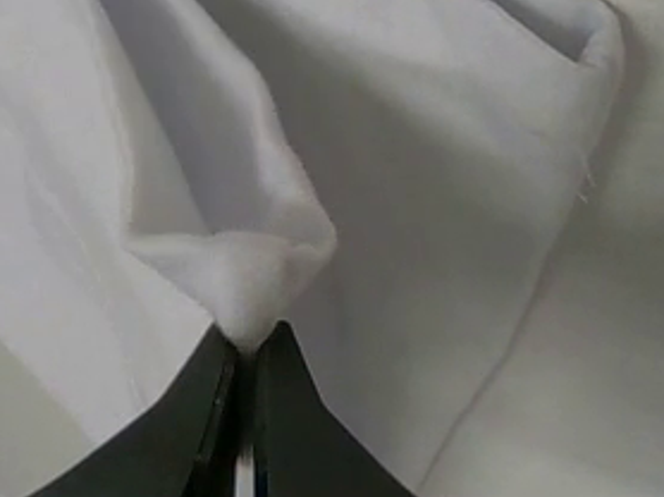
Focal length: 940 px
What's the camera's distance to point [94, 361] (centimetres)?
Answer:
30.1 cm
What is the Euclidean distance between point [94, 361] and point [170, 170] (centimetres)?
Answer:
12.9 cm
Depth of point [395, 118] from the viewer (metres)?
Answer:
0.173 m
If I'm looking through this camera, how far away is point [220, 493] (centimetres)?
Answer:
8.3 cm
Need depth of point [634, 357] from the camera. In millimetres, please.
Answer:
179 mm
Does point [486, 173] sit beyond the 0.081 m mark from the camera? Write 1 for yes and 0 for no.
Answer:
1
